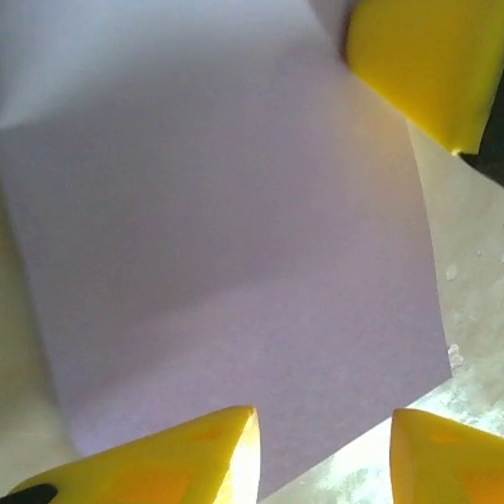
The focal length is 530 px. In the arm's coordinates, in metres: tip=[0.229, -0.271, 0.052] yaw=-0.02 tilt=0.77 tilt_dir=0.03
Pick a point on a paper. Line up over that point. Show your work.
Paper: at (212, 191)
Spot straight below the gripper: (204, 341)
Error right in the picture ≈ 0.004 m
Error up in the picture ≈ 0.035 m
Picture right, in the arm's axes = (cos(yaw), sin(yaw)) = (cos(-0.02), sin(-0.02)) = (1.000, -0.020)
Picture up, in the arm's axes = (-sin(yaw), cos(yaw)) = (0.020, 1.000)
Move = error right × picture right + error up × picture up = 0.004 × (1.000, -0.020) + 0.035 × (0.020, 1.000) = (0.005, 0.035) m
New position = tip + move = (0.229, -0.271) + (0.005, 0.035) = (0.234, -0.236) m
Distance to move = √(0.005² + 0.035²) = 0.035 m
Lined up to begin with (within 0.02 m)? 0.035 ≥ 0.02, so no
